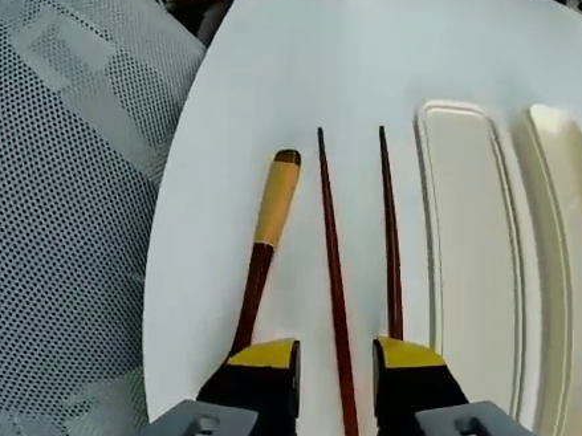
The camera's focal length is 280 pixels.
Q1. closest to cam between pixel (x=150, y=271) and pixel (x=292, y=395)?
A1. Pixel (x=292, y=395) is in front.

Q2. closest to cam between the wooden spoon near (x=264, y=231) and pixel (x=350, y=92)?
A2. The wooden spoon near (x=264, y=231) is in front.

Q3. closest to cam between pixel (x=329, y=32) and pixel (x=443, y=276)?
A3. Pixel (x=443, y=276) is in front.

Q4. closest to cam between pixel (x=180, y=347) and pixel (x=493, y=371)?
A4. Pixel (x=493, y=371) is in front.

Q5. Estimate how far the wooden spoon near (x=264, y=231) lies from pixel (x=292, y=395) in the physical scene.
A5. Looks like 85 millimeters.

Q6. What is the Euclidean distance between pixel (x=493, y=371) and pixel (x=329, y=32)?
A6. Approximately 268 millimeters.

